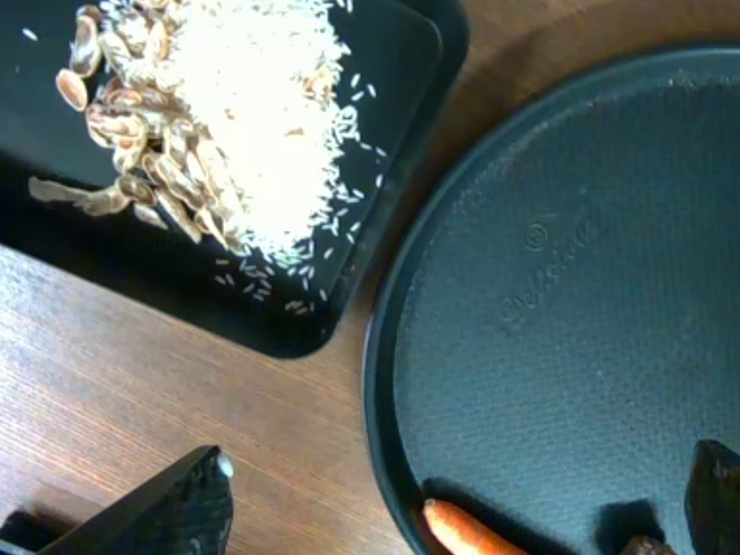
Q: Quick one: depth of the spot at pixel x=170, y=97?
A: Around 12.2 inches
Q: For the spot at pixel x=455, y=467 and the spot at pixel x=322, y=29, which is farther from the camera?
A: The spot at pixel x=455, y=467
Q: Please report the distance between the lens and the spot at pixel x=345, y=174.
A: Around 12.7 inches
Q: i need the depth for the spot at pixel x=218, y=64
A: Around 12.1 inches
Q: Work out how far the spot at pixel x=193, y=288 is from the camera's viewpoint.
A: Around 13.3 inches
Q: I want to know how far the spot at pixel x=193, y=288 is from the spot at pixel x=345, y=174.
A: Around 3.8 inches
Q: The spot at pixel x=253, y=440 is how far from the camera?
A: Around 14.4 inches
